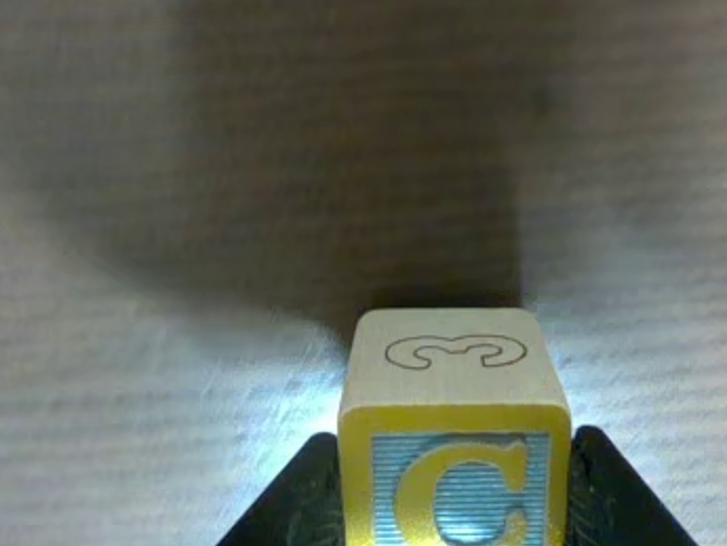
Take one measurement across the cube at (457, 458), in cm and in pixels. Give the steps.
Actual span ≈ 2.8 cm
Edges: (342, 458), (567, 458)
Span in the image = 567 - 342 = 225 px
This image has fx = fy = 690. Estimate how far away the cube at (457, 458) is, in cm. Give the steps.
Depth = focal length · actual span / span in the image = 690 · 2.8 / 225 = 8.6 cm
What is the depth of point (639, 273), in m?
0.12
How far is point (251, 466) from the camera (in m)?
0.12
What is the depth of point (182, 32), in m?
0.10
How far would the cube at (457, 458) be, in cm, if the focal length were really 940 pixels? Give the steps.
Depth = focal length · actual span / span in the image = 940 · 2.8 / 225 = 11.7 cm
